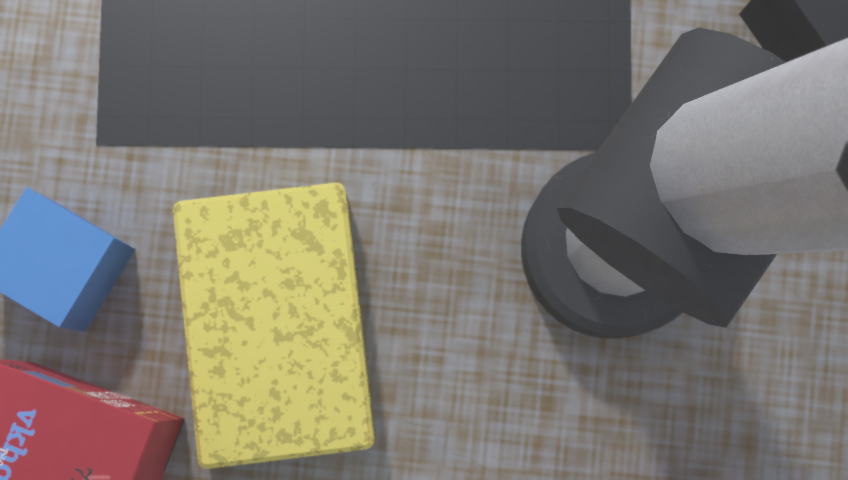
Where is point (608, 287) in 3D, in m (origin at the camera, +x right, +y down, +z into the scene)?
(0.074, 0.019, 0.529)

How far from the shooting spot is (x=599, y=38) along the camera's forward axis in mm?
601

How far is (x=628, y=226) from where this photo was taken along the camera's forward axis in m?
0.365

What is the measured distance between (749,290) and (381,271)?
23.6 centimetres

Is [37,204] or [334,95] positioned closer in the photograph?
[37,204]

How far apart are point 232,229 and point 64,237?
7.0 cm

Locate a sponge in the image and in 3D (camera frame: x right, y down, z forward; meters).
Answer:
[273,325], at (-0.064, 0.036, 0.557)

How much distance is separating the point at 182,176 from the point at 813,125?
0.381 metres

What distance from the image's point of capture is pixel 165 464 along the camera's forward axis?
1.879 ft

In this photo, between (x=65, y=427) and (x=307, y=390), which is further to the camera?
(x=307, y=390)

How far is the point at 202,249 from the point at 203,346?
0.041 metres

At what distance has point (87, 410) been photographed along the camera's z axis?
20.33 inches

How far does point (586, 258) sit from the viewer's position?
0.514m

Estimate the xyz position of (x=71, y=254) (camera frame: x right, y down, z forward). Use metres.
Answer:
(-0.147, 0.006, 0.546)

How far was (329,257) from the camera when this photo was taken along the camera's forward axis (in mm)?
561

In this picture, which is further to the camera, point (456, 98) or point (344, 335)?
point (456, 98)

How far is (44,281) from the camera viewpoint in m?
0.545

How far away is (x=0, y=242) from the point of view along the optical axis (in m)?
0.546
